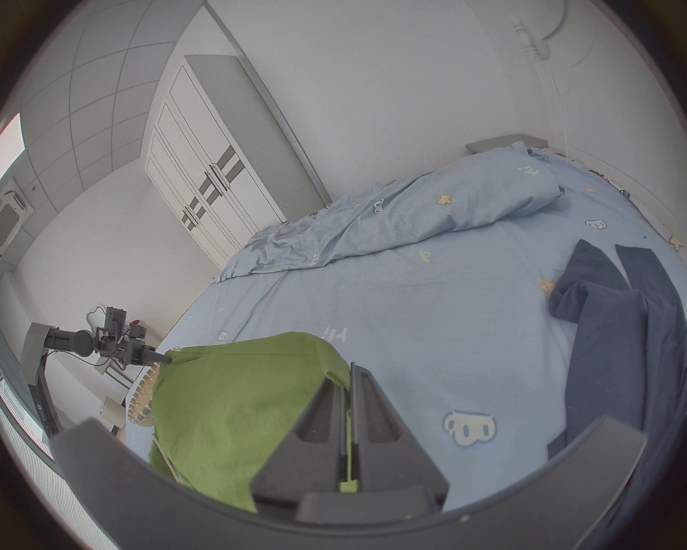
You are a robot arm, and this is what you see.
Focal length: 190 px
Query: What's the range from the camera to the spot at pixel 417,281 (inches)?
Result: 11.9
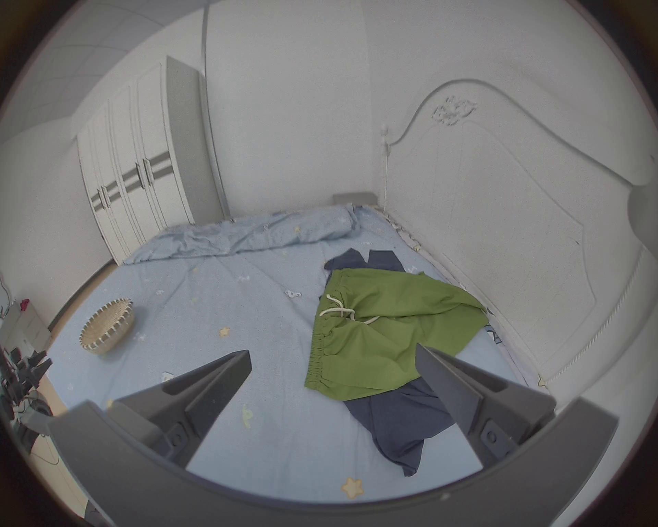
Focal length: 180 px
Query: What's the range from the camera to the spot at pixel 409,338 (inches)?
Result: 12.8
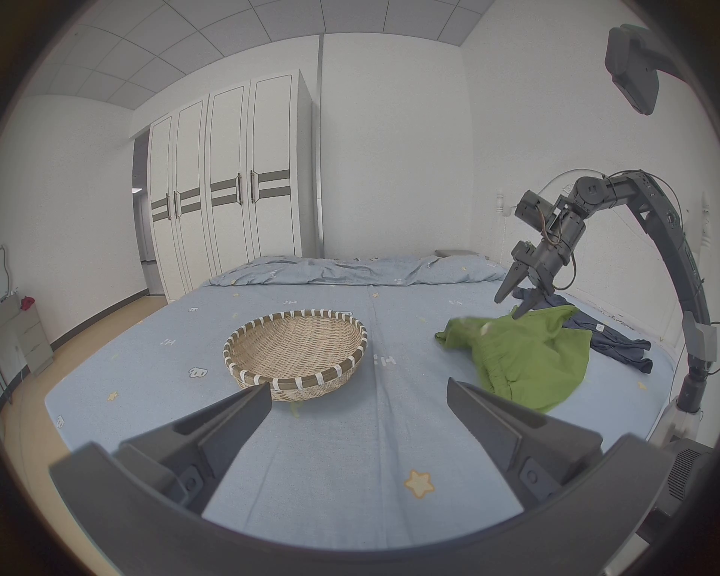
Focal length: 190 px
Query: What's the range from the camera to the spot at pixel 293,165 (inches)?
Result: 46.6
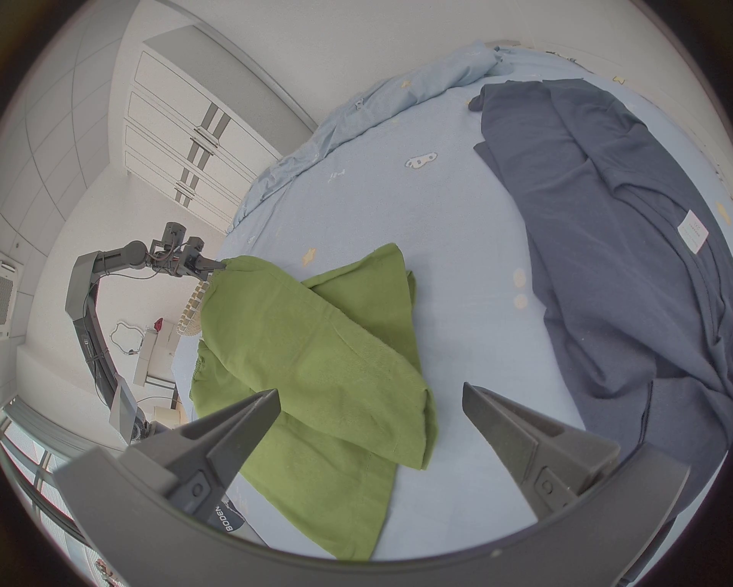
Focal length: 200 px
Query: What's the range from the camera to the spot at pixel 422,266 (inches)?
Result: 7.2
